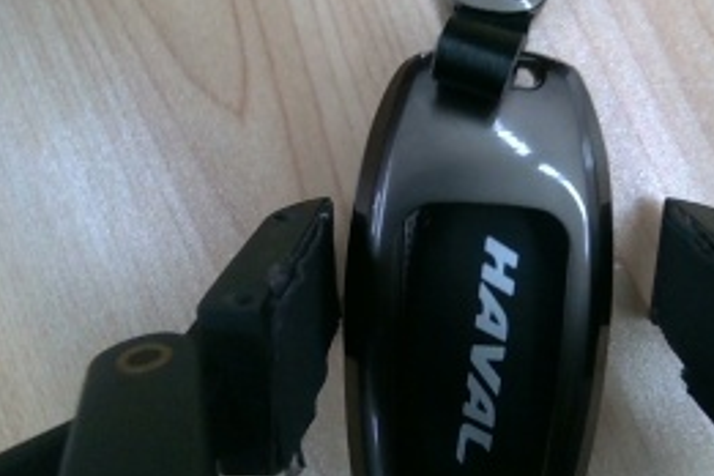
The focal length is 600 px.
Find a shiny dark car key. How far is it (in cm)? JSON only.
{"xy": [480, 239], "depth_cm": 8.1}
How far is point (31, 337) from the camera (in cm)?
10.8
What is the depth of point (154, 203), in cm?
10.8
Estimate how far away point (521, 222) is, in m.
0.081
